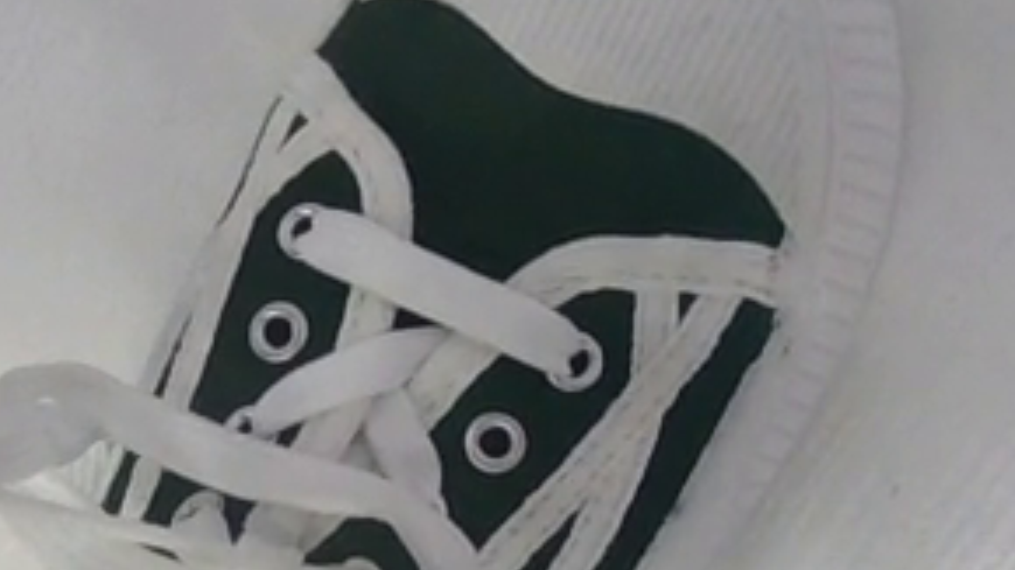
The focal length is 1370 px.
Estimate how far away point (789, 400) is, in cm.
20.3
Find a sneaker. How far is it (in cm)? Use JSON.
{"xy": [505, 330], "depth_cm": 19.0}
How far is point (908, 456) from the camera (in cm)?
22.0
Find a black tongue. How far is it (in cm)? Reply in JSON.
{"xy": [523, 166], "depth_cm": 19.6}
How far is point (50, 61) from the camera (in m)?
0.266
